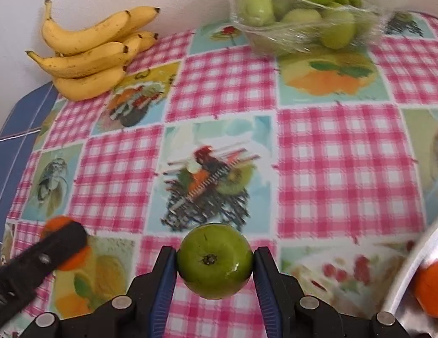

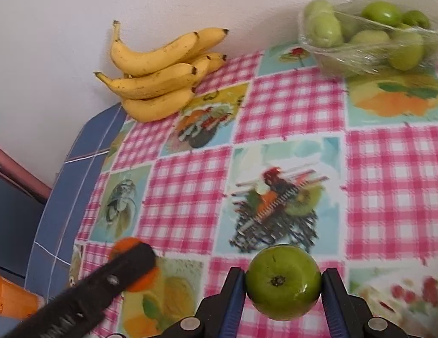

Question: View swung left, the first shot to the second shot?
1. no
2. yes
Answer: 2

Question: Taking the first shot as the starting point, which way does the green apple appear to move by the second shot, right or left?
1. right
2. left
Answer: 1

